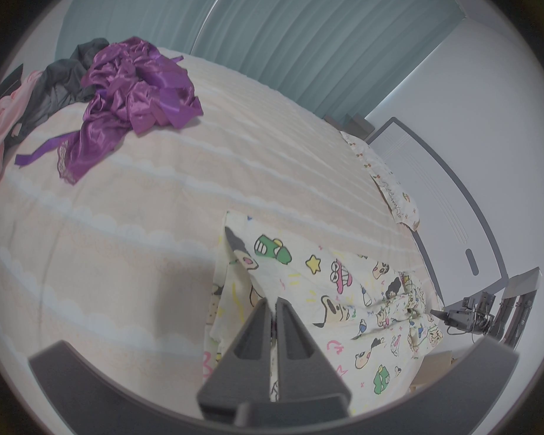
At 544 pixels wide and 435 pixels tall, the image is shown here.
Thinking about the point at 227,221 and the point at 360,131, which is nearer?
the point at 227,221

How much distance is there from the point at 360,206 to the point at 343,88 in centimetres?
142.2

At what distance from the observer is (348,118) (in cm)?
136.6

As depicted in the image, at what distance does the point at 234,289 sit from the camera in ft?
0.366

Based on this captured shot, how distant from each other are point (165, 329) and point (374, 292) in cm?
29.5

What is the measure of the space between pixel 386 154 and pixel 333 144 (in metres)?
0.754

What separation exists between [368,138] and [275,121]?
4.200ft

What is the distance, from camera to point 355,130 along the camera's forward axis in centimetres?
126.9

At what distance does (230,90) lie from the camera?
0.401m

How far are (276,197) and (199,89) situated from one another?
0.380 metres

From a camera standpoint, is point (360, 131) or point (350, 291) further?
point (360, 131)

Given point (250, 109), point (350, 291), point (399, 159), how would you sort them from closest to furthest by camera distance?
point (350, 291), point (250, 109), point (399, 159)

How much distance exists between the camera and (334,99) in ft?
3.903

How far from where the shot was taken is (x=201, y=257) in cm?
12.2

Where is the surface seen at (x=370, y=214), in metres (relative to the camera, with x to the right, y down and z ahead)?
(0.294, -0.009, 0.407)

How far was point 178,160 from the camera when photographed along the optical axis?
162 millimetres

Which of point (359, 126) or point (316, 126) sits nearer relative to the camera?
point (316, 126)

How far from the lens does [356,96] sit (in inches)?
45.23

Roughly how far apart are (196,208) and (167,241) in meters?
0.044

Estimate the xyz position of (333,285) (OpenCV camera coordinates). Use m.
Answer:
(0.078, 0.086, 0.176)

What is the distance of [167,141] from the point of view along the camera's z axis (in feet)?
0.555

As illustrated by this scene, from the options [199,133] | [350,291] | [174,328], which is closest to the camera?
[174,328]

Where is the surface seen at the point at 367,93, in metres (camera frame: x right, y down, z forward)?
(0.943, -1.241, 1.097)
